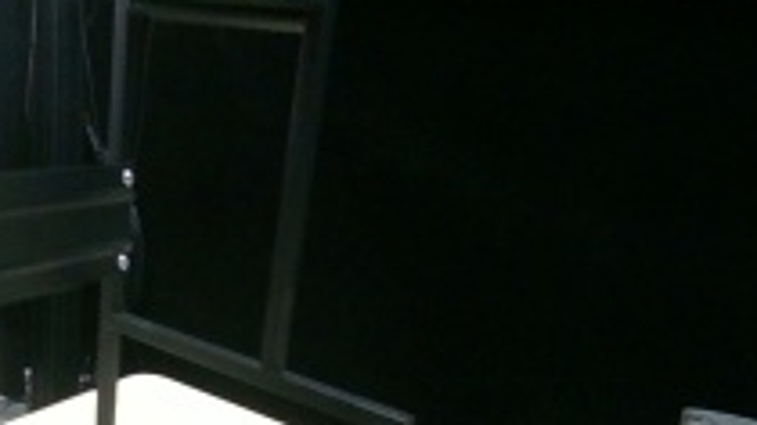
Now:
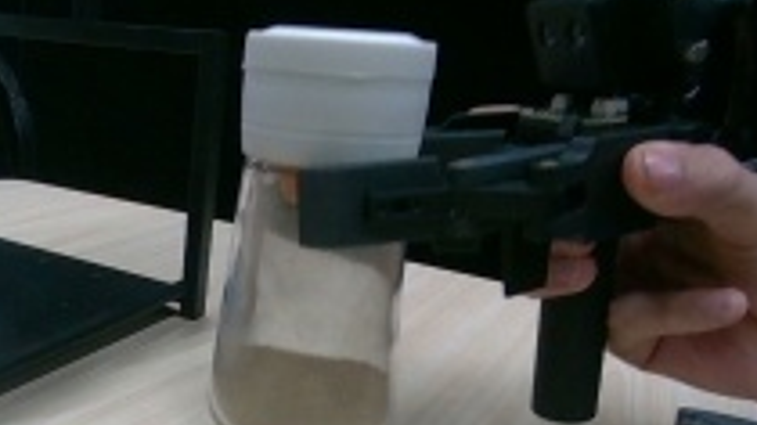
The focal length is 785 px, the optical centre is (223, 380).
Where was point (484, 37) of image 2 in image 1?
[609, 210]
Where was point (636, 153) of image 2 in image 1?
out of view
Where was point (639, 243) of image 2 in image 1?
out of view
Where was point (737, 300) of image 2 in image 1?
out of view
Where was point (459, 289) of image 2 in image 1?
out of view
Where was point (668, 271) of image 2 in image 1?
out of view
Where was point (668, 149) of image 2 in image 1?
out of view
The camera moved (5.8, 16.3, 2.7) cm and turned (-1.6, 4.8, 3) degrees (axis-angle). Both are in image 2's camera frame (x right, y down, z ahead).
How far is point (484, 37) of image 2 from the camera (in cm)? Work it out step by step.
Same point in image 1: (609, 210)
Lens distortion: small
With the camera's turn undone = (609, 210) rotated by (1.6, -4.8, -3) degrees = (523, 176)
Shift in y = 176 - 37 = 139 px
Pixels from centre = 176 - 380 = -204 px
Depth = (focal length * move down - pixels from centre * move ahead) / shift = (785 * 16.3 - (-204) * 2.7) / 139 = (12795.5 - (-550.8)) / 139 = 13346.3 / 139 = 96.0 cm
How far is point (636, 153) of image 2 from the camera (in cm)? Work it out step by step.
Same point in image 1: out of view, so can't triangulate
Depth by eye: about 24.0 cm
